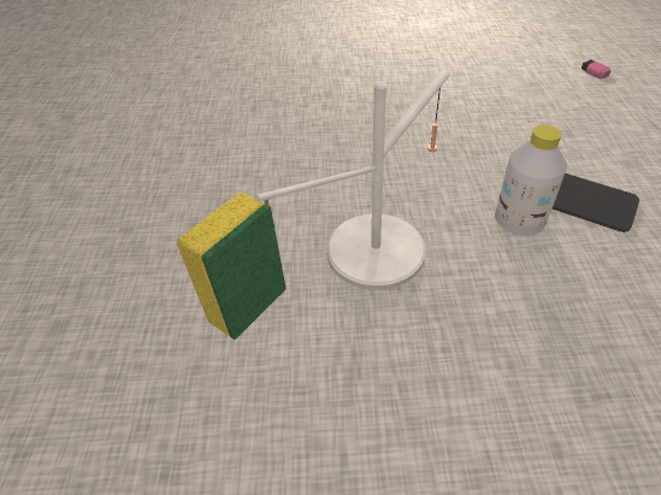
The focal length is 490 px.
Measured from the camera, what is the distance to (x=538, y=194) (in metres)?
0.55

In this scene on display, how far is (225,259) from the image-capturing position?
358 mm

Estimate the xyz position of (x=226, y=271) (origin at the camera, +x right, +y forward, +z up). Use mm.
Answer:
(-76, 366, -18)

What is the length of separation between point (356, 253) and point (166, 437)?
0.27 m

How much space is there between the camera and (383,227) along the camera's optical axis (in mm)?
598

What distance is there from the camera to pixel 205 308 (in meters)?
0.41

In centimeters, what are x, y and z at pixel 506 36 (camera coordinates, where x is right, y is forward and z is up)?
(36.2, 98.7, 43.4)

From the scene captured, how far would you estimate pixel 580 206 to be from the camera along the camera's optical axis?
0.61 meters

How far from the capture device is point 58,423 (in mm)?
462

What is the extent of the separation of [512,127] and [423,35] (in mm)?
363

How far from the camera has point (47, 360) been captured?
0.51 meters

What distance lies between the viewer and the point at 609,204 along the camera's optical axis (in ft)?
2.02

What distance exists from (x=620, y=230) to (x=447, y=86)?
406 mm

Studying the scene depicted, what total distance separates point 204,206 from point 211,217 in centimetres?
30.5

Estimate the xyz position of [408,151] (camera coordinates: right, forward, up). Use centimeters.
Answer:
(11.8, 72.8, 14.5)

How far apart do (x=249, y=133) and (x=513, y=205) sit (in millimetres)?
423

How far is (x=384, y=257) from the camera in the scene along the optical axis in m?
0.56
